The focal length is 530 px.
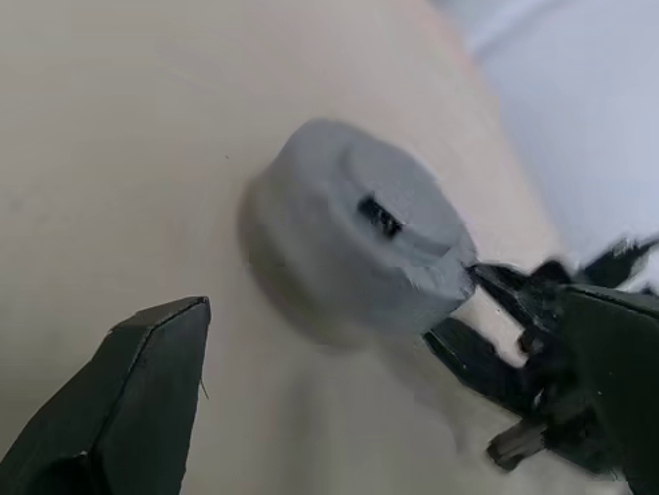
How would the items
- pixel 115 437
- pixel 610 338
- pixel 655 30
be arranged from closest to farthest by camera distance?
pixel 115 437
pixel 610 338
pixel 655 30

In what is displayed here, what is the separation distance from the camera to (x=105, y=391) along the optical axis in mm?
66

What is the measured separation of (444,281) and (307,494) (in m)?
0.085

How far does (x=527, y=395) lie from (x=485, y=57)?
0.899 metres

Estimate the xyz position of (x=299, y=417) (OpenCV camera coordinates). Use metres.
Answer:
(-0.010, 0.058, 0.181)

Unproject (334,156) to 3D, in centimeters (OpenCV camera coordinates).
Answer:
(0.2, -3.1, 18.4)

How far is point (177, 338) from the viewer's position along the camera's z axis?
0.281 feet

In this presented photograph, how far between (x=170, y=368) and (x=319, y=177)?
103mm

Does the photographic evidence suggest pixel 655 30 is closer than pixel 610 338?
No

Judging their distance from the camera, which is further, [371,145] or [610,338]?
[371,145]

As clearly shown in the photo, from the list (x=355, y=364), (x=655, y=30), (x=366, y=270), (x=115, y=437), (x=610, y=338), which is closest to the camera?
(x=115, y=437)

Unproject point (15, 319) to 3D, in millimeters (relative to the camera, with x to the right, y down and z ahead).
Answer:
(-75, 17, 125)

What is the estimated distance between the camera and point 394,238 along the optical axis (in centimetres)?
17.3

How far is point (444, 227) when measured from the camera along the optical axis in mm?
196

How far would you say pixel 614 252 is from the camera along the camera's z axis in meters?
0.263

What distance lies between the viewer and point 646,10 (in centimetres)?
87.8

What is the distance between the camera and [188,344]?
0.092 meters

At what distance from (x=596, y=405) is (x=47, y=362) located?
120 millimetres

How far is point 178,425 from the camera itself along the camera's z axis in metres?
0.085

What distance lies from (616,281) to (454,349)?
3.53 inches

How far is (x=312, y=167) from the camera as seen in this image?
17.8 centimetres

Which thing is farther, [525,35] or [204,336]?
[525,35]

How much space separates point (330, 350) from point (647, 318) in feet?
0.478
